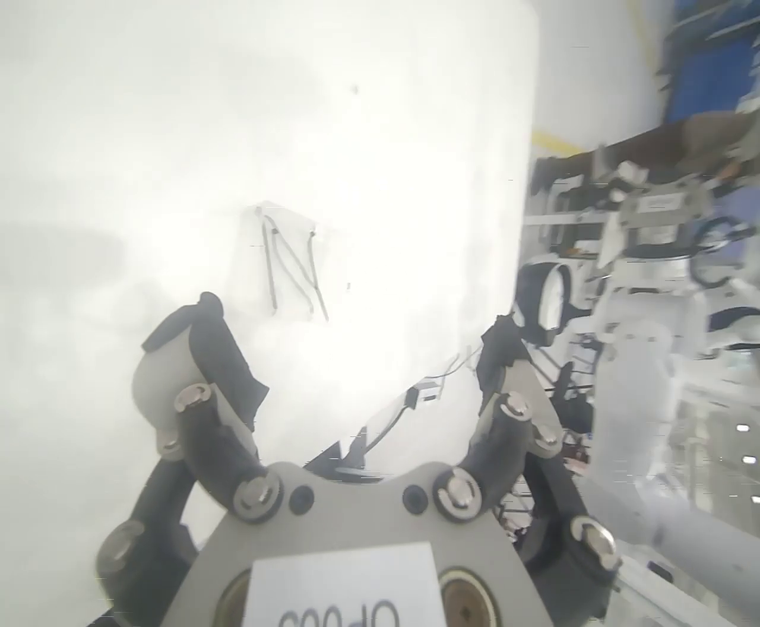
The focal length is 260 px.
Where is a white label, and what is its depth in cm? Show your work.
Position in the image: (383, 586)
Endpoints: (250, 584), (438, 584)
Apparent span = 438 - 250 = 188 px
Real span ≈ 3.3 cm
Distance = focal length * real span / apparent span = 260 * 3.3 / 188 = 4.6 cm
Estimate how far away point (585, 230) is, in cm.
222.5
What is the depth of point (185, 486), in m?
0.079
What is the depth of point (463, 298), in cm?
52.1
